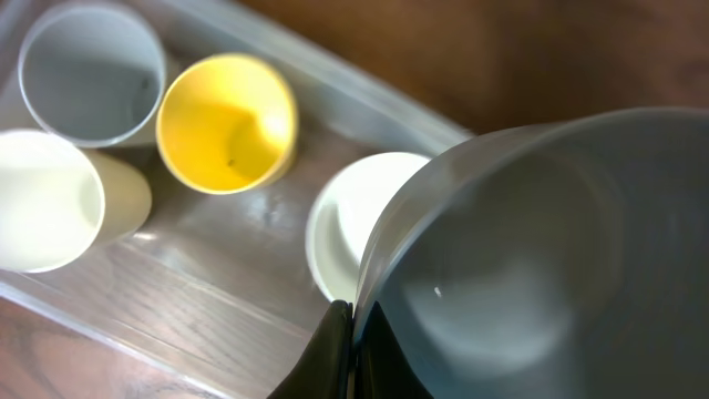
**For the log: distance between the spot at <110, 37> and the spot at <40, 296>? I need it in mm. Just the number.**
205

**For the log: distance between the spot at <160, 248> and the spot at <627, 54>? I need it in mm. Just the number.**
423

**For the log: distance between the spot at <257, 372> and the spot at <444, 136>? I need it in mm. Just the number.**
243

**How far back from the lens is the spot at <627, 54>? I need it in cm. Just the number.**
30.9

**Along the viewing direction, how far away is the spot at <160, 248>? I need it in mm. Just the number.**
278

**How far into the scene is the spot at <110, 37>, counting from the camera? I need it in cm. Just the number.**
20.5

